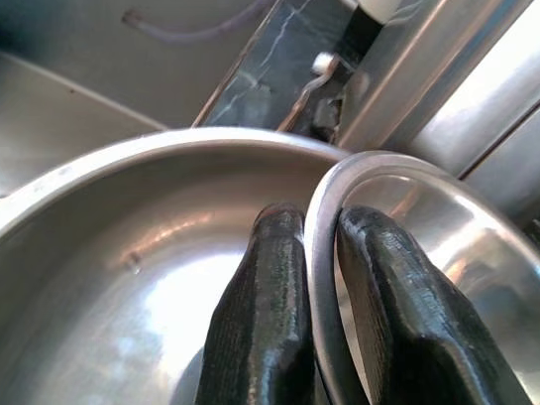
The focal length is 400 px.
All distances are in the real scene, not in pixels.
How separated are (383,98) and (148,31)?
1.102 ft

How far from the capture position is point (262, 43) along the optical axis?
0.908 ft

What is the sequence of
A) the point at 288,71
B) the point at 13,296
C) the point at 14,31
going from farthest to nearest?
the point at 14,31 → the point at 288,71 → the point at 13,296

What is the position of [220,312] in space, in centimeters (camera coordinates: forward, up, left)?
(6.6, -1.8, 0.8)

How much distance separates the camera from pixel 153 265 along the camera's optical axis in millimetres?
130

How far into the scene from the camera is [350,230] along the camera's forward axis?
0.086 metres

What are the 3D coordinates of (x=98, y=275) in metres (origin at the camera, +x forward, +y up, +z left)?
(0.118, -0.022, 0.051)

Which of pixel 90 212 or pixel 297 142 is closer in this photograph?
pixel 90 212

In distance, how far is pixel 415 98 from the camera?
0.177 m

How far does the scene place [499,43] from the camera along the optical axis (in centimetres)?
15.1

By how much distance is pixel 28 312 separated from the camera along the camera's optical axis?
0.103 m

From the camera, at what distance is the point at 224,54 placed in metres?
0.425

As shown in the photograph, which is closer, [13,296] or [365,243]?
[365,243]

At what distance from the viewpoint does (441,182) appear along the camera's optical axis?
155 millimetres

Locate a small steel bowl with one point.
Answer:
(427,245)

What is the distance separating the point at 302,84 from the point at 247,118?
0.064 m

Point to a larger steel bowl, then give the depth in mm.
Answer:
(111, 253), 121 mm

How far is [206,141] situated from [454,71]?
0.364 feet

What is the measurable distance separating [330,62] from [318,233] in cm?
21.7
